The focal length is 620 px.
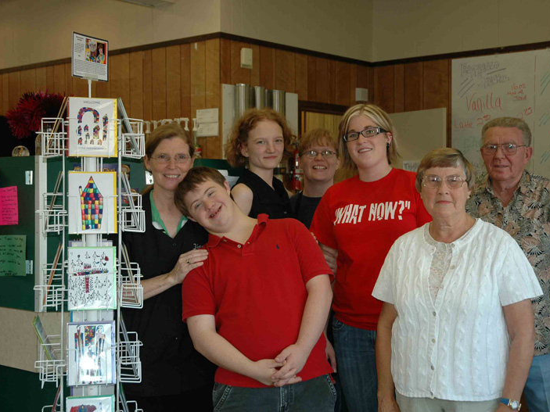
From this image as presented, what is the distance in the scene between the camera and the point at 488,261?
1798 millimetres

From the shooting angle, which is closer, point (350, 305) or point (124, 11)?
point (350, 305)

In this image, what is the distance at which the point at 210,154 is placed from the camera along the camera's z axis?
17.7 feet

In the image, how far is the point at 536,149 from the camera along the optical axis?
5.54 meters

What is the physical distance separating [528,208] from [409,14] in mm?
4422

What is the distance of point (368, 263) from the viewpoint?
2.28 m

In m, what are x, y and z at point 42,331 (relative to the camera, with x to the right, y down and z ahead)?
(-0.70, 0.38, 1.90)

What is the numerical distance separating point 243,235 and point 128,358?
0.55 m

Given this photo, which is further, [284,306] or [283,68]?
[283,68]

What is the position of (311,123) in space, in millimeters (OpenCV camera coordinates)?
(360, -805, 6102)

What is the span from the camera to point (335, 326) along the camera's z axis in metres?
2.40

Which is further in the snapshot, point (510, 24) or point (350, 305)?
point (510, 24)

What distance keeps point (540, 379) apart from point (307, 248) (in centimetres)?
107

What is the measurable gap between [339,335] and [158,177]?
898 mm

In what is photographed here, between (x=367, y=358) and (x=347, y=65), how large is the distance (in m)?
4.63

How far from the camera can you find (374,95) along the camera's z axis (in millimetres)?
6709

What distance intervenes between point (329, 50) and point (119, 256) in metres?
4.80

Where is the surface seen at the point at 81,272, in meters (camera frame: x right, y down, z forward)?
(-0.56, 0.19, 1.82)

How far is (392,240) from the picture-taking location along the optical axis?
2.25 meters

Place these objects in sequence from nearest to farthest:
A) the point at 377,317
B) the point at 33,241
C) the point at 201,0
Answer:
the point at 377,317 → the point at 33,241 → the point at 201,0

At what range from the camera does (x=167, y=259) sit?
87.0 inches

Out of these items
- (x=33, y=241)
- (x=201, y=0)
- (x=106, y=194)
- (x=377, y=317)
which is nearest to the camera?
(x=106, y=194)

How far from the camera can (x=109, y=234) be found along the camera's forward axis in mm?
2095
